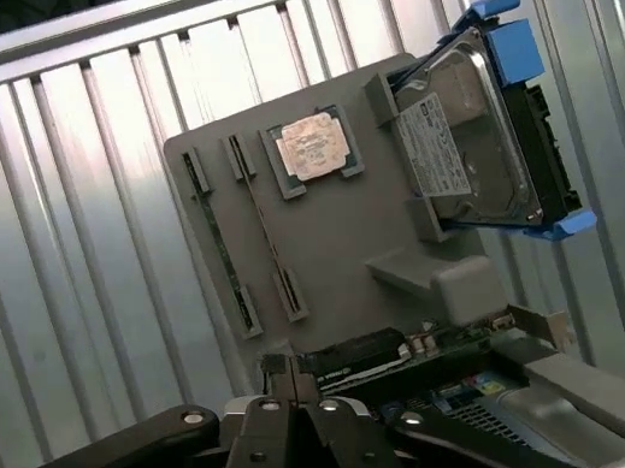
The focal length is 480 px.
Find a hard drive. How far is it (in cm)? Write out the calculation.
Location: (477, 143)
Edge pixels: (444, 46), (506, 226)
Size in the image = sqrt((506 - 444)^2 + (226 - 46)^2) = 190 px
True size: about 10.3 cm
Depth = focal length * true size / size in the image = 480 * 10.3 / 190 = 26.0 cm
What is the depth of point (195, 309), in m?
0.37
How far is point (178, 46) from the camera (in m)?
0.37
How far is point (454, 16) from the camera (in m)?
0.38
